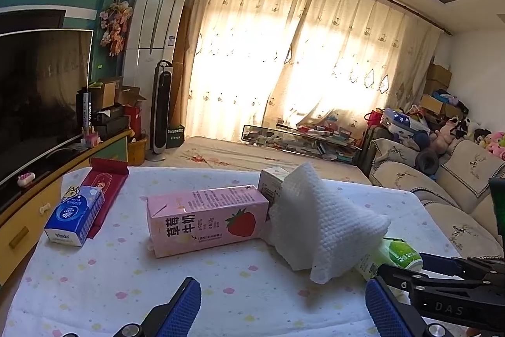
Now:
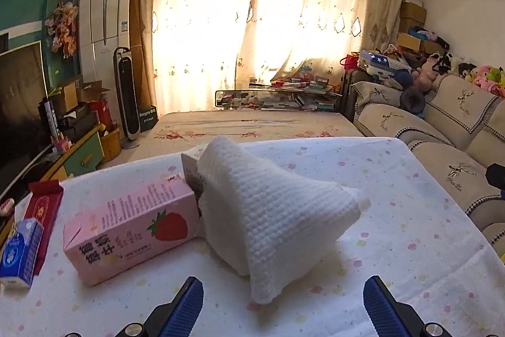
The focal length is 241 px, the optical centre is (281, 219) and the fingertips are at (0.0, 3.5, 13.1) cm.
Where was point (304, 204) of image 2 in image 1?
[357, 218]
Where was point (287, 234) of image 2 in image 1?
[345, 235]
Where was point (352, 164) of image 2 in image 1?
[375, 207]
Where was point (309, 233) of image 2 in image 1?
[357, 239]
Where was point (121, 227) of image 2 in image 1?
[208, 212]
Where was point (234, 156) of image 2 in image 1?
[316, 178]
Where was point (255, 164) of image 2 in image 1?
[329, 187]
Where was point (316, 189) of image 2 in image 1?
[362, 212]
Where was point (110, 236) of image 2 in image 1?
[195, 217]
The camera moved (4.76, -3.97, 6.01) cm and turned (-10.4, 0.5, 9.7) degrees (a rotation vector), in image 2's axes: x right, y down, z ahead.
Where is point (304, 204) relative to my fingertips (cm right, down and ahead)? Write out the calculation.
Match in image 1: (357, 218)
Lens distortion: too large to triangulate
Estimated depth ≈ 14.2 cm
Right of the camera = (x - centre x) * depth / focal length = (304 - 281) * 14.2 / 241 = 1.4 cm
Down from the camera = (y - centre y) * depth / focal length = (204 - 219) * 14.2 / 241 = -0.9 cm
From the fingertips = (right, down, depth) - fingertips = (1.4, -0.9, 14.2) - (0.0, 3.5, 13.1) = (1.4, -4.4, 1.1) cm
Between the fingers? no
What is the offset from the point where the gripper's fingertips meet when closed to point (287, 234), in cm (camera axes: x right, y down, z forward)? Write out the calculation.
Match in image 1: (345, 235)
Lens distortion: small
Corrected for the turn = (345, 235) rotated by (10.4, -0.5, -9.7) degrees = (341, 180)
Parallax in x = 341 - 287 = 54 px
Pixels from centre = 341 - 281 = 60 px
Depth = (focal length * move right - pixels from centre * move ahead) / parallax = (241 * 4.76 - 60 * 6.01) / 54 = (1147.16 - 360.6) / 54 = 786.56 / 54 = 14.6 cm
Right of the camera = (x - centre x) * depth / focal length = (287 - 281) * 14.6 / 241 = 0.4 cm
Down from the camera = (y - centre y) * depth / focal length = (234 - 219) * 14.6 / 241 = 0.9 cm
From the fingertips = (right, down, depth) - fingertips = (0.4, 0.9, 14.6) - (0.0, 3.5, 13.1) = (0.4, -2.6, 1.5) cm
Between the fingers? no
